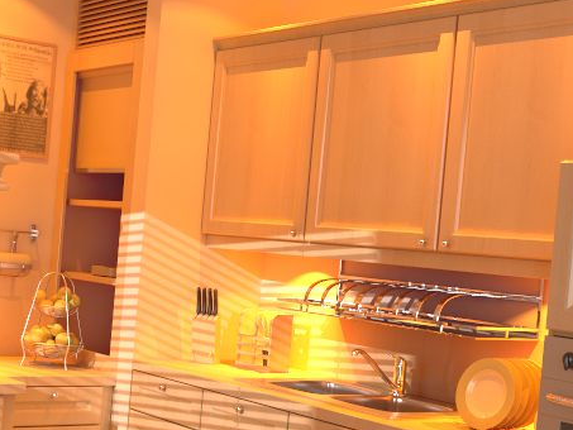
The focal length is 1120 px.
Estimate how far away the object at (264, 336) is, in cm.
427.1
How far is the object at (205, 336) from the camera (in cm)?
431.2
